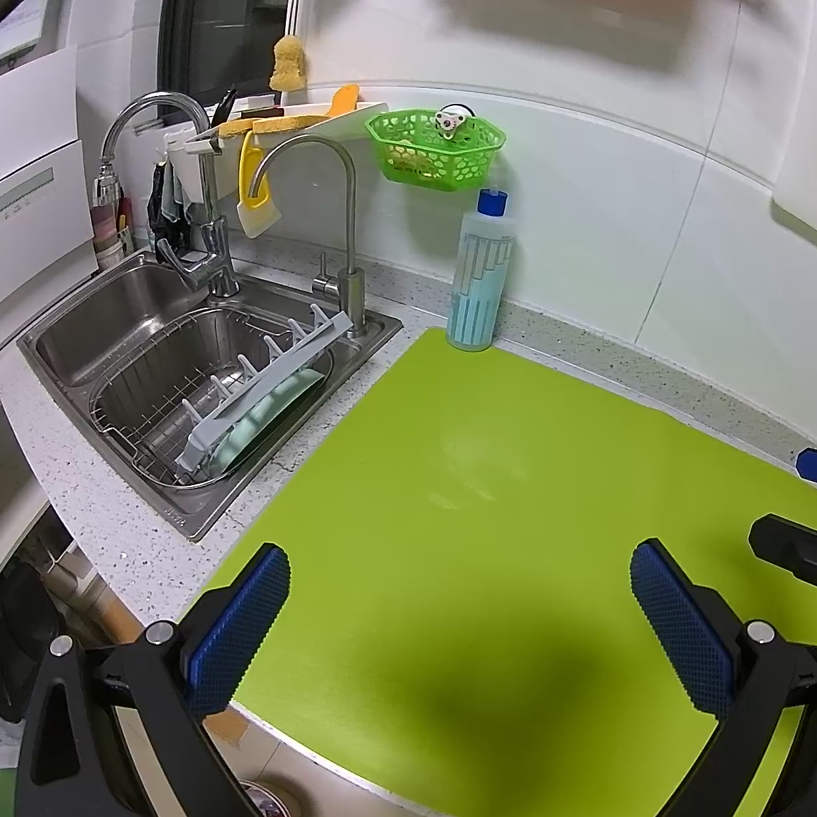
How wide does the blue-capped bottle measure, in cm? Digits only.

5.9

Depth check: which is nearer the camera, the green basket or the blue-capped bottle?

green basket

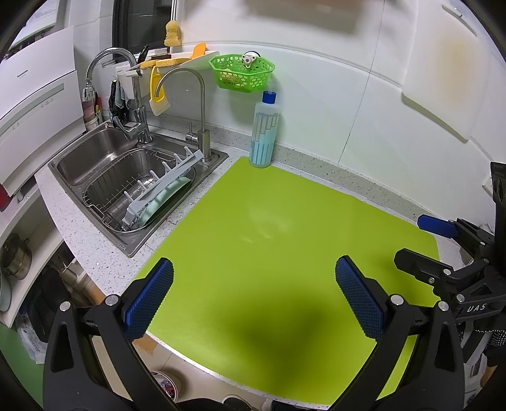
Depth check: which is nearer the camera, the dish rack at <104, 196> or the green basket?

green basket

